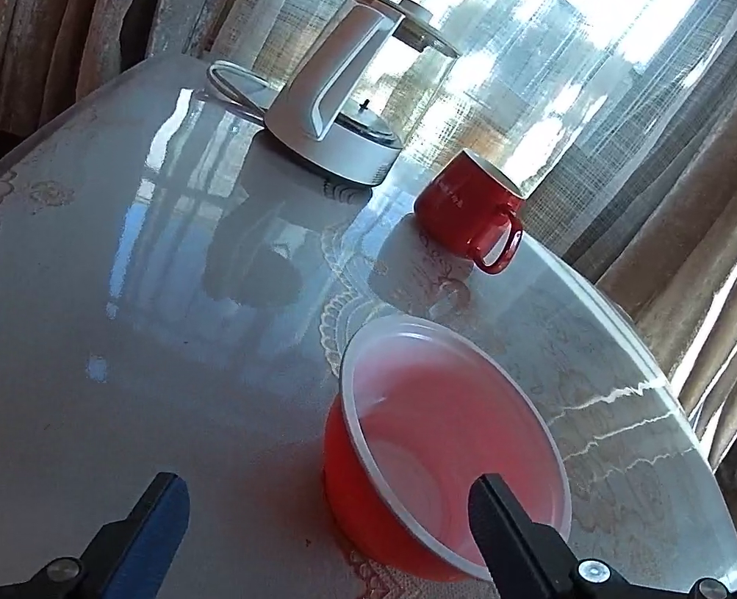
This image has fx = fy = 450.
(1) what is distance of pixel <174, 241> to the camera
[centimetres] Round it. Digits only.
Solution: 22
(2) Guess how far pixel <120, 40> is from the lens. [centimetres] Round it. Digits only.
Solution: 56
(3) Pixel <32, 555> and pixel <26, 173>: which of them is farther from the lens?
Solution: pixel <26, 173>
